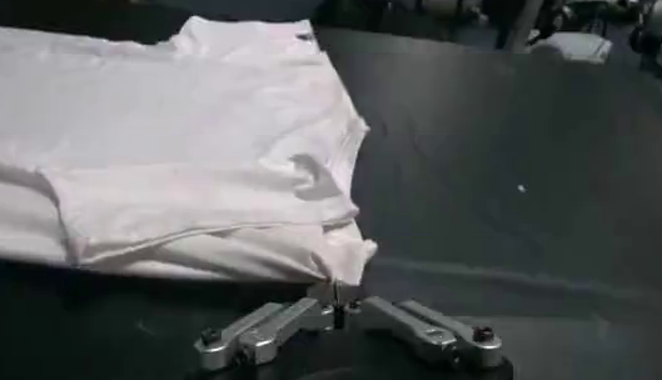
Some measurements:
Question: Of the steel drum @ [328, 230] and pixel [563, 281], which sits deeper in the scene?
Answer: not in frame

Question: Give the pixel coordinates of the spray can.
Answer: no spray can in this image

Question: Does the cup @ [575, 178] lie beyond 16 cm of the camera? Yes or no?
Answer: not in frame

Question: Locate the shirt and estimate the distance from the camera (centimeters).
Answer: [163, 144], 33.8 cm

